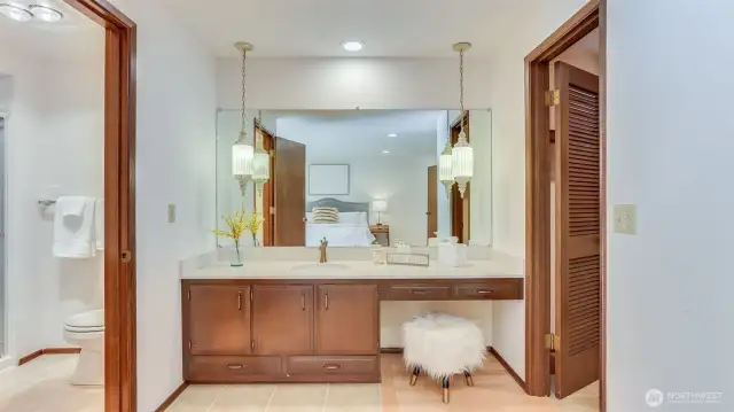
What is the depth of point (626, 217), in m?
1.547
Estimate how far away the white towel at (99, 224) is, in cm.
309.6
